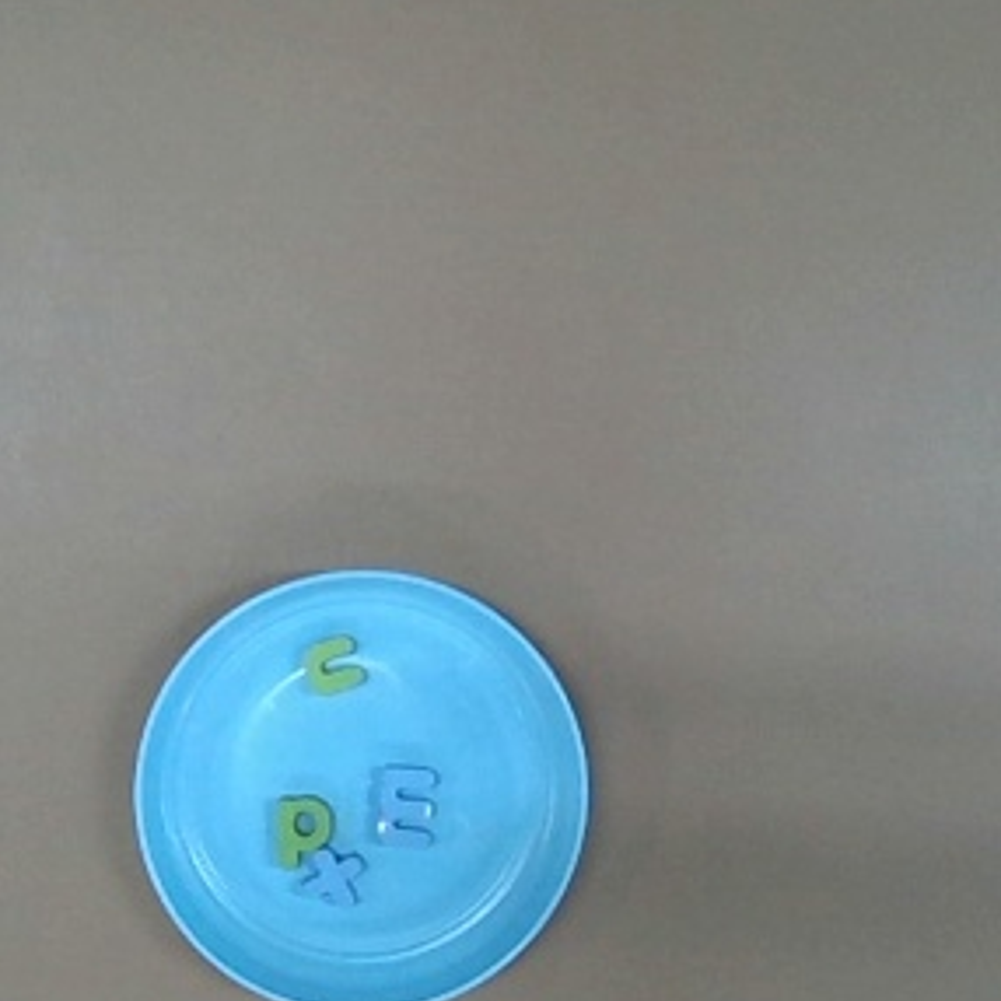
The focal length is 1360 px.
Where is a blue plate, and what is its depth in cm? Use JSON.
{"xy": [358, 761], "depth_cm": 61.7}
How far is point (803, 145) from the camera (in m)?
0.62
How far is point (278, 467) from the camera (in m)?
0.61
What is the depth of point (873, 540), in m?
0.63
